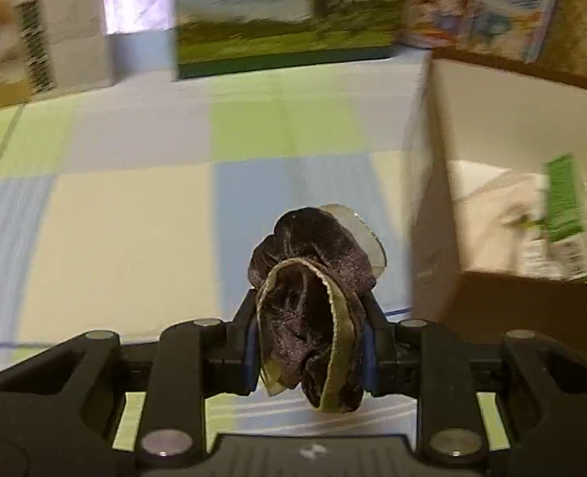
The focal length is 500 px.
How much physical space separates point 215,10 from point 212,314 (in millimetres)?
321

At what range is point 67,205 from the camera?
389 millimetres

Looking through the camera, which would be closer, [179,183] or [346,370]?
[346,370]

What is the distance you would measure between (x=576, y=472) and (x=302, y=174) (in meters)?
0.398

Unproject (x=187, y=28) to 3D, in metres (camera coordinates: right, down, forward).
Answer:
(-0.114, -0.218, 0.478)

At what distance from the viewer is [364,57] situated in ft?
1.912

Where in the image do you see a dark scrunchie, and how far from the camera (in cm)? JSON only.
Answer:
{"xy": [310, 290], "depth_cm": 13.2}

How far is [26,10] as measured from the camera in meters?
0.401

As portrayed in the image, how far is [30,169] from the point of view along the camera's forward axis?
0.412 m

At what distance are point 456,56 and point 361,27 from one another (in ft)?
0.649

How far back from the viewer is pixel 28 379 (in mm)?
80

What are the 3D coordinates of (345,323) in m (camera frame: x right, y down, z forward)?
(0.013, 0.022, 0.123)

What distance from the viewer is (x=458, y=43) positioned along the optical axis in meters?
0.598

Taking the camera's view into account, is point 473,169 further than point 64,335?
Yes

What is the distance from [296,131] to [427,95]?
152 millimetres

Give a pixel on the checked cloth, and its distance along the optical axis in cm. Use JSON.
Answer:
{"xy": [62, 184], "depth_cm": 40.4}

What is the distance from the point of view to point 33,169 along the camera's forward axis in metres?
0.413

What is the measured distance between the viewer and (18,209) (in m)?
0.379

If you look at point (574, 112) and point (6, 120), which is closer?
point (574, 112)
